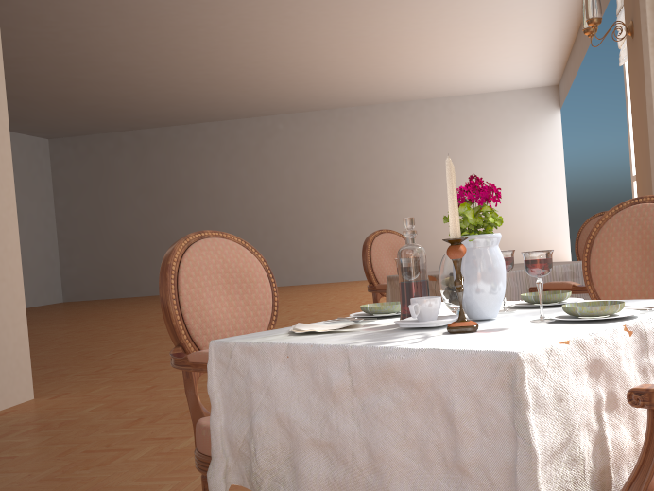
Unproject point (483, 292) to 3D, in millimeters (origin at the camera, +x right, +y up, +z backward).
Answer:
(316, -95, -1677)

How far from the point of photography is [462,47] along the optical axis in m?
14.1

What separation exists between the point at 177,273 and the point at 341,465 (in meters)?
0.97

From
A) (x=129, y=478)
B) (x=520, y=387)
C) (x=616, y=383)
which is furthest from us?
(x=129, y=478)

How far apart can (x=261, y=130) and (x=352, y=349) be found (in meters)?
18.6

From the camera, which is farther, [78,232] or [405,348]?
[78,232]

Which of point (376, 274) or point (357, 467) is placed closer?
point (357, 467)

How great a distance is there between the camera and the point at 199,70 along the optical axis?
1446 centimetres

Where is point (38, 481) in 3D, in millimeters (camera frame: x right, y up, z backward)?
(-1171, -957, -3453)

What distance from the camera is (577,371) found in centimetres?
135

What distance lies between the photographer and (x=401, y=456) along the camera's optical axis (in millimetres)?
1406

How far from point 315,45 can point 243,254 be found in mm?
11232

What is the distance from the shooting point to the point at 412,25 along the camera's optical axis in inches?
488

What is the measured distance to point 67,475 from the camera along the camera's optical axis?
3.50 m

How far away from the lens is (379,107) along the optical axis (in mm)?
19236

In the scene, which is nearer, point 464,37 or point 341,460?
point 341,460

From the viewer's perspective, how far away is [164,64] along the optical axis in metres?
13.9

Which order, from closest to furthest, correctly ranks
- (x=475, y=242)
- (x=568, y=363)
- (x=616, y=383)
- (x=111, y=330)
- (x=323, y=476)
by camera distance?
(x=568, y=363)
(x=616, y=383)
(x=323, y=476)
(x=475, y=242)
(x=111, y=330)

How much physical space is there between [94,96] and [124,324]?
6100mm

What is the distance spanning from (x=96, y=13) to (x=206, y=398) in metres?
7.23

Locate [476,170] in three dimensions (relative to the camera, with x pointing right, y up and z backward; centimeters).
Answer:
(338, 168, -1880)

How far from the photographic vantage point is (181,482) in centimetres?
322

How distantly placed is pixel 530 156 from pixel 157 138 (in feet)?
28.9
